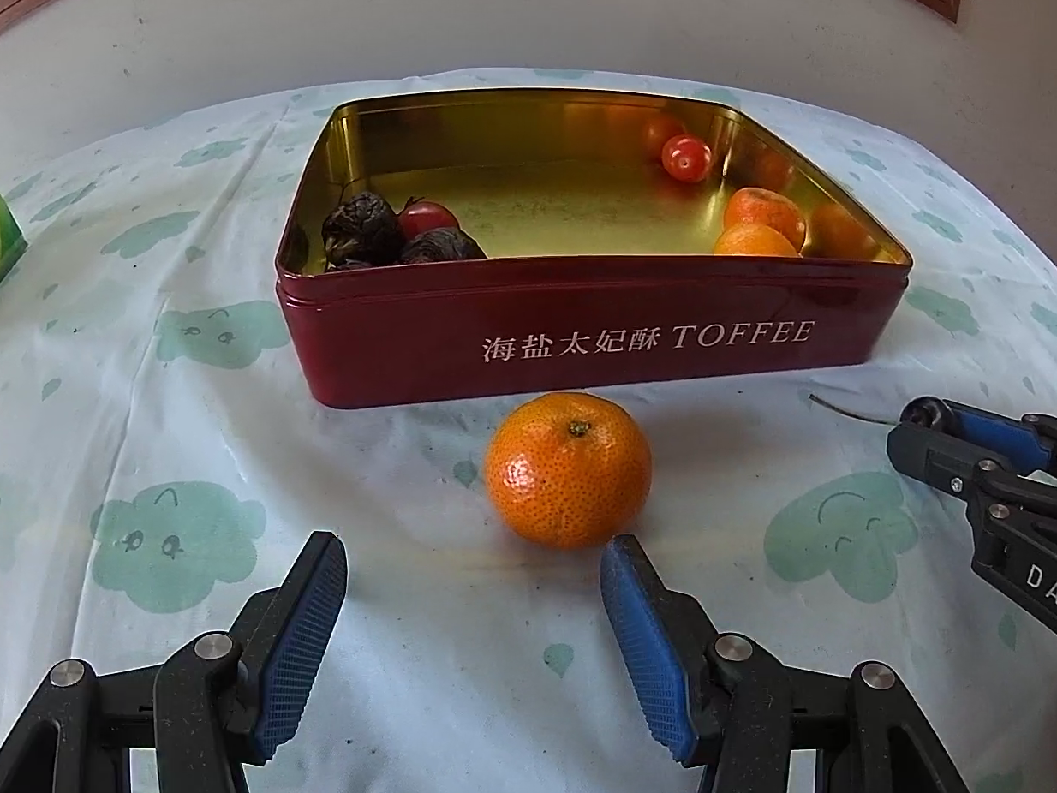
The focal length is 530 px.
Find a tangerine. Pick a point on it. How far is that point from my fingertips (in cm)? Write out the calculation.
Where the fingertips would meet: at (471, 543), depth ≈ 13.1 cm
Tangerine: at (565, 466), depth ≈ 11.8 cm
Forward = object depth - fingertip depth = 11.8 - 13.1 = -1.3 cm
Right of the fingertips ≈ 2.1 cm
Down from the fingertips ≈ -2.1 cm
Distance = sqrt(forward^2 + right^2 + down^2) = sqrt((-1.3)^2 + 2.1^2 + (-2.1)^2) = 3.2 cm
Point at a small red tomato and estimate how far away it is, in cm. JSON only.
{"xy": [684, 156], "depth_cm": 26.5}
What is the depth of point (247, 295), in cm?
21.5
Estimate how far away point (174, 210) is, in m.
0.280
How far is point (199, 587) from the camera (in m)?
0.129
